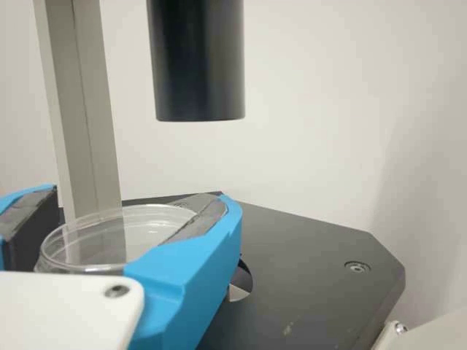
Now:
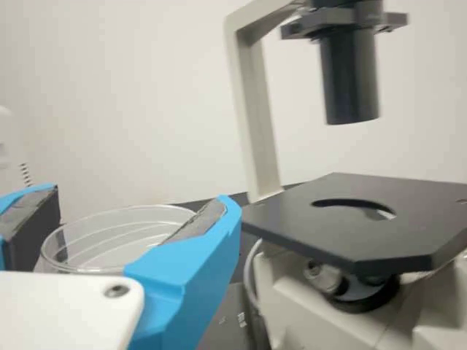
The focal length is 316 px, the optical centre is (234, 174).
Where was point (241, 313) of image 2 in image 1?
out of view
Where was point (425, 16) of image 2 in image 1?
out of view
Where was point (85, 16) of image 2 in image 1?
out of view
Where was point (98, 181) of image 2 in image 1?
out of view
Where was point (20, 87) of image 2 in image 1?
out of view
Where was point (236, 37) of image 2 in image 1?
out of view
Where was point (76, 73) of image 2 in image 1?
out of view
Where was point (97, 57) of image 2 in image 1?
out of view
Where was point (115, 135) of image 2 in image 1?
out of view
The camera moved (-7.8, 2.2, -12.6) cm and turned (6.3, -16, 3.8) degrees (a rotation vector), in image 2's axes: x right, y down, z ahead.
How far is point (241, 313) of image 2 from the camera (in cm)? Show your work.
In image 1: out of view, so can't triangulate
Depth ≈ 26.9 cm
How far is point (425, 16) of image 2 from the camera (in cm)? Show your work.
In image 1: out of view, so can't triangulate
Depth ≈ 93.6 cm
